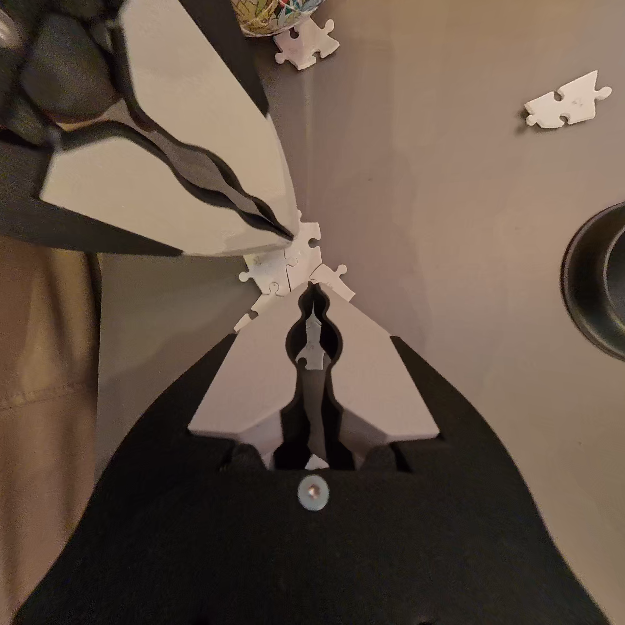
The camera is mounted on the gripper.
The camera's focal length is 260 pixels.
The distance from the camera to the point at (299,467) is 6 inches.
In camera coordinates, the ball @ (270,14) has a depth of 5 inches.
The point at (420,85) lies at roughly 6 inches from the camera.
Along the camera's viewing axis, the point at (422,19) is 6 inches out.
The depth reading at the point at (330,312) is 4 inches.
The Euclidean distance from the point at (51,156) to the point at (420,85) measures 7 inches.
